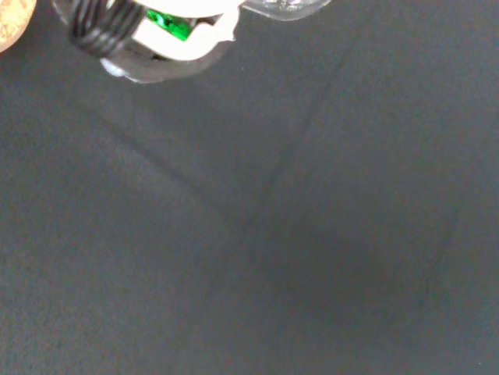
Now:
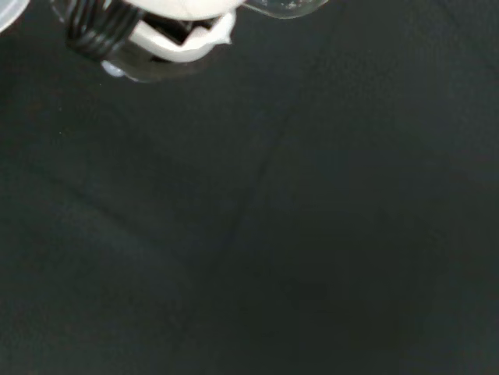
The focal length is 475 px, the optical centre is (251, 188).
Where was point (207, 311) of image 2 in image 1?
[241, 263]
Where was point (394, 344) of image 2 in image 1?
[420, 309]
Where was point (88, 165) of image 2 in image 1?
[134, 108]
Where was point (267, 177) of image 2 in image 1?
[310, 133]
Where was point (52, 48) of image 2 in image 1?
out of view
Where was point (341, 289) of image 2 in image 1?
[373, 251]
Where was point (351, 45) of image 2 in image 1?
out of view
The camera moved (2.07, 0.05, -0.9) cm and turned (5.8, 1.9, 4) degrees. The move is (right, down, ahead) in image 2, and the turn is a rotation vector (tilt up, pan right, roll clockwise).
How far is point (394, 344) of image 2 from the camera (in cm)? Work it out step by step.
In image 1: (420, 309)
Lens distortion: small
With the camera's turn undone = (420, 309) rotated by (-5.8, -1.9, -4) degrees = (417, 348)
Shift in x = 417 - 394 = 23 px
Pixels from centre = 417 - 251 = 166 px
Depth = (focal length × move right - pixels from centre × move ahead) / shift = (475 × 2.07 - 166 × (-0.9)) / 23 = (983.25 - (-149.4)) / 23 = 1132.65 / 23 = 49.2 cm
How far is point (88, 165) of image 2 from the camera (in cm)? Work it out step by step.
In image 1: (134, 108)
Lens distortion: small
With the camera's turn undone = (134, 108) rotated by (-5.8, -1.9, -4) degrees = (115, 165)
Shift in x = 115 - 88 = 27 px
Pixels from centre = 115 - 251 = -136 px
Depth = (focal length × move right - pixels from centre × move ahead) / shift = (475 × 2.07 - (-136) × (-0.9)) / 27 = (983.25 - 122.4) / 27 = 860.85 / 27 = 31.9 cm
